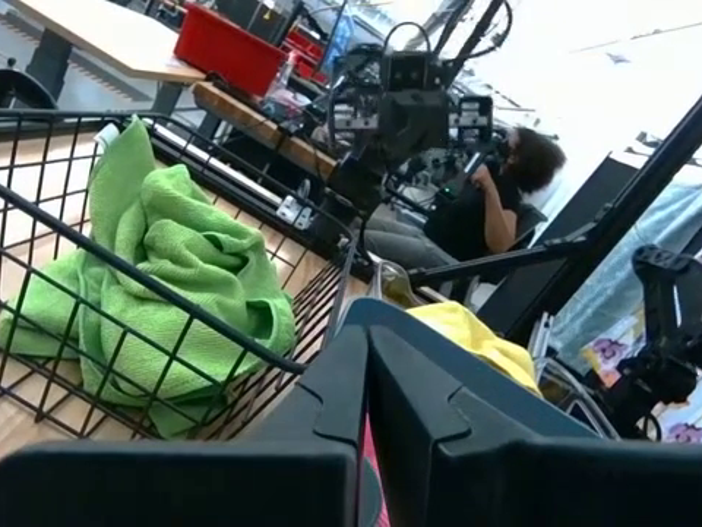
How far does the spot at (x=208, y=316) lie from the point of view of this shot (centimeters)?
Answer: 21.4 cm.
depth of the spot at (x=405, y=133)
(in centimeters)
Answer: 50.5 cm.
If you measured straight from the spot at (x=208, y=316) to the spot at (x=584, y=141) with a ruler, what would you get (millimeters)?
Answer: 4812 mm.
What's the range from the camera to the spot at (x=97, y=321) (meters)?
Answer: 0.287 m.
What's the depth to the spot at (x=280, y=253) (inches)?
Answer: 25.8 in.
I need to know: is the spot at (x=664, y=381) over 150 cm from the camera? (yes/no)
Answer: No.
